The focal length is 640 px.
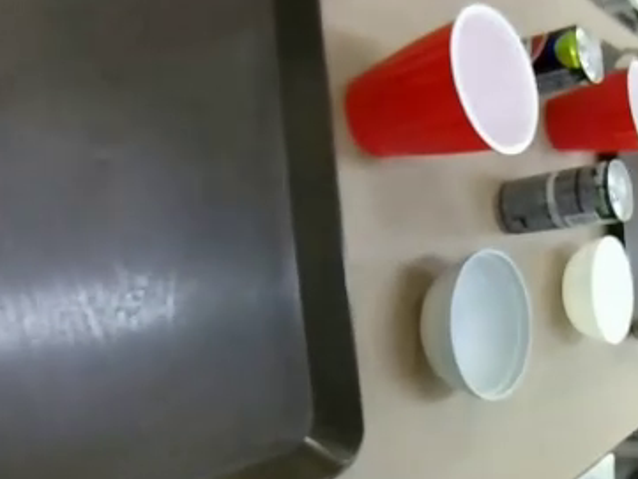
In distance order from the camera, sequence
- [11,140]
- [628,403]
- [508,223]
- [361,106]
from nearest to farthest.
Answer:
[11,140], [361,106], [508,223], [628,403]

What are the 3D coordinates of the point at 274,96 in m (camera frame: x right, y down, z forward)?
(-0.029, -0.090, 0.396)

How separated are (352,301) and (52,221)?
206mm

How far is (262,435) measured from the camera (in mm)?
370

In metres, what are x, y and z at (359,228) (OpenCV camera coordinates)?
(0.027, -0.007, 0.436)

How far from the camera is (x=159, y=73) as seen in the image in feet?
1.12

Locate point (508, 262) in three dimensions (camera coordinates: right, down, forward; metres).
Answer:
(0.148, 0.017, 0.487)

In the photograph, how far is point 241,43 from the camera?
381 mm

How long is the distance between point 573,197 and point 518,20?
0.690 ft

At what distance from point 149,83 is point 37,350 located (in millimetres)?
151

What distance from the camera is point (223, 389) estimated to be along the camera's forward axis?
13.96 inches

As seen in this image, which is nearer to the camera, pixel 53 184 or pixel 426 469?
pixel 53 184

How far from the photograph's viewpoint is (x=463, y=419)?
495 mm

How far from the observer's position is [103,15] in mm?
318

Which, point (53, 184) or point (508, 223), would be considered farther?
point (508, 223)

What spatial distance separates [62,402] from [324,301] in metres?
0.17

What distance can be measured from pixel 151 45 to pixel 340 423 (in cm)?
25.1

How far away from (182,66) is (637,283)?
611 millimetres

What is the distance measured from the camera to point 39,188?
0.949ft

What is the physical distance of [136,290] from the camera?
1.059 feet

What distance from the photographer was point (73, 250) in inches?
11.79

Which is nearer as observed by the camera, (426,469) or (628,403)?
(426,469)

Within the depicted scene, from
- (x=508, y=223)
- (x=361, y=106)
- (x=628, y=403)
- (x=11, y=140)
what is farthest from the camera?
(x=628, y=403)
